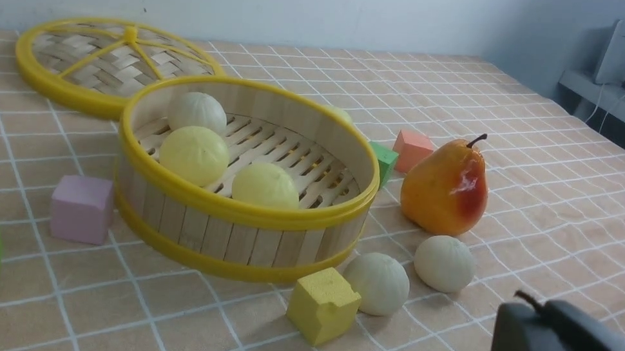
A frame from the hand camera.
<question>Depth to the yellow cube, please. (Unit: cm) Use a full sentence.</question>
<answer>Seen from the camera, the yellow cube lies at a depth of 39.2cm.</answer>
<question>To pick up the yellow cube, how wide is it across in cm? Use a full sentence.</question>
<answer>The width of the yellow cube is 4.7cm.</answer>
